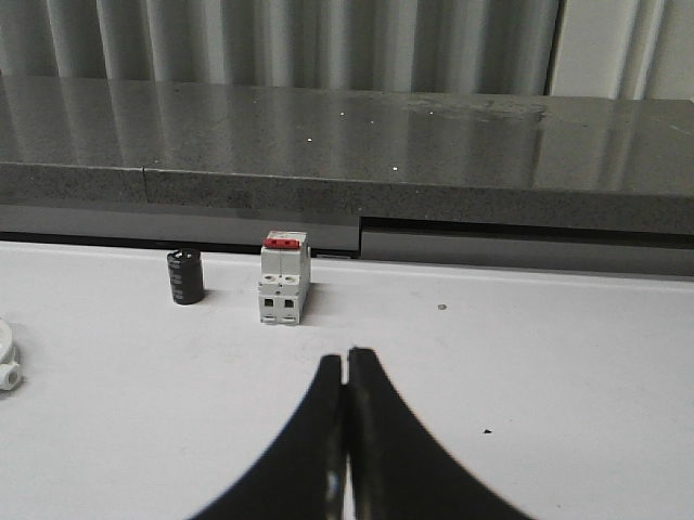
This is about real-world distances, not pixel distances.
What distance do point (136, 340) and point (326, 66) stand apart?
791mm

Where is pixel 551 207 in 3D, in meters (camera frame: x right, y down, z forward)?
(0.207, -0.040, 0.534)

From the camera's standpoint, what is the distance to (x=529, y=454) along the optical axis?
0.347 meters

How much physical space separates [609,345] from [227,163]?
16.41 inches

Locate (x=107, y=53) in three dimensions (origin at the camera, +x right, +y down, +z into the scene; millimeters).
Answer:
(-485, -399, 1110)

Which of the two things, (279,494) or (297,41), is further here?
(297,41)

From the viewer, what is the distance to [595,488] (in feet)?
1.065

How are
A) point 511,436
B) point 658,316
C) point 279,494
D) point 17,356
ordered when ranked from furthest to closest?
point 658,316 → point 17,356 → point 511,436 → point 279,494

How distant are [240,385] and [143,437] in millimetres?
76

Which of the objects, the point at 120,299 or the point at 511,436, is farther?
the point at 120,299

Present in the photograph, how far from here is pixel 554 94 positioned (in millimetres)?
1074

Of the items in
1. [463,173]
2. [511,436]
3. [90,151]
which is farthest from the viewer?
[90,151]

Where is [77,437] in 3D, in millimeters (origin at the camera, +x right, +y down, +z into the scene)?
(-174, 124, 353)

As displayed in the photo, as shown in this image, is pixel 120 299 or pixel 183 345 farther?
pixel 120 299

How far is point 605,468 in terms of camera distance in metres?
0.338

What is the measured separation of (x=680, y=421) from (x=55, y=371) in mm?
460

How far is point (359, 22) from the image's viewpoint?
3.428 feet

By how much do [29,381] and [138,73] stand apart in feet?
2.975

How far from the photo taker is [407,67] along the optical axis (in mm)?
1052

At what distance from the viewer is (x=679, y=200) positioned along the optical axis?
0.519 m

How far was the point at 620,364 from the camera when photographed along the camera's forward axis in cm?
43.7

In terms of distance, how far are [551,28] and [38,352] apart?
1.010 metres

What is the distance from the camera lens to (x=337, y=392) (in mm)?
93
